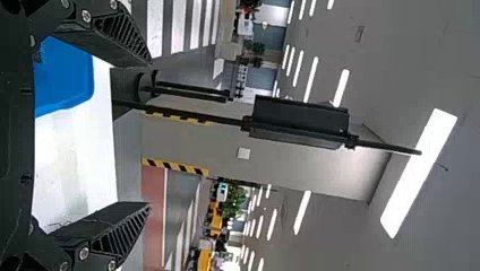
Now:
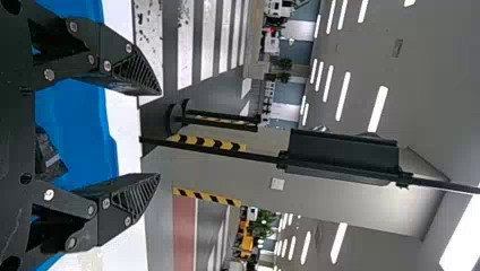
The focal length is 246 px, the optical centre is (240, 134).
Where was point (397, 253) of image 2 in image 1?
[349, 217]
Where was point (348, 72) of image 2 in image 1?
[316, 57]
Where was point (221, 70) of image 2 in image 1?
[192, 46]
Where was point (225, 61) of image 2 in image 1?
[197, 38]
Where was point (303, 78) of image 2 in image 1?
[276, 64]
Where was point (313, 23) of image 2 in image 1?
[286, 8]
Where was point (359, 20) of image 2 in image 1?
[328, 7]
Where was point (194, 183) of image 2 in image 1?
[163, 153]
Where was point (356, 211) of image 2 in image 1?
[312, 178]
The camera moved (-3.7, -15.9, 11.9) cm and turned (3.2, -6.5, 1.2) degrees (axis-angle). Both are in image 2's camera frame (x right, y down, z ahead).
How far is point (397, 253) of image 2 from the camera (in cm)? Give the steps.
Same point in image 1: (349, 217)
Lens distortion: small
Without the rotation = (349, 217) rotated by (-3.2, 6.5, -1.2) degrees = (389, 235)
Disparity in y = 235 − 253 = -18 px
Pixels from centre = 235 − 134 = 101 px
Depth = (focal length × move down − pixels from centre × move ahead) ÷ disparity = (246 × (-15.9) − 101 × 11.9) ÷ (-18) = (-3911.4 − 1201.9) ÷ (-18) = -5113.3 ÷ (-18) = 284.1 cm
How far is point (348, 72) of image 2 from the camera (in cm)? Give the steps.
Same point in image 1: (316, 57)
Lens distortion: small
Without the rotation = (316, 57) rotated by (-3.2, 6.5, -1.2) degrees = (345, 67)
Disparity in y = 67 − 72 = -5 px, too small to triangulate
Depth by eye ≈ 611.4 cm
